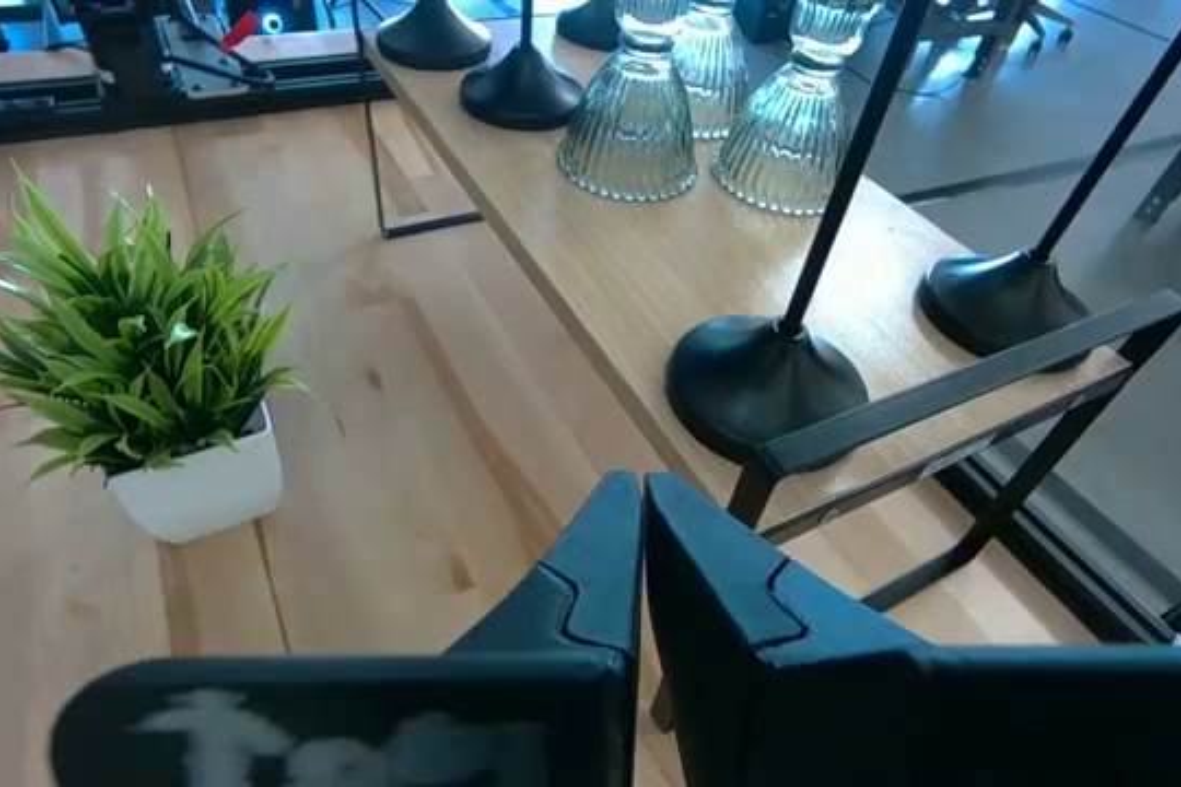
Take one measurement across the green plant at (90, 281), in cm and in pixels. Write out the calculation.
Physical size ≈ 11.3 cm
Edges: (20, 176), (202, 446)
Size in the image = √((202 − 20)² + (446 − 176)²) = 326 px
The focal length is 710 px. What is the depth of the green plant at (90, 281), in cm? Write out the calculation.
Depth = focal length × physical size ÷ size in the image = 710 × 11.3 ÷ 326 = 24.6 cm
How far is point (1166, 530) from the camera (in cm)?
150.5
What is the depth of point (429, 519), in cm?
36.4
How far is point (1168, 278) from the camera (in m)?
2.214
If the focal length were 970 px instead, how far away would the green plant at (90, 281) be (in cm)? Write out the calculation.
Depth = focal length × physical size ÷ size in the image = 970 × 11.3 ÷ 326 = 33.6 cm
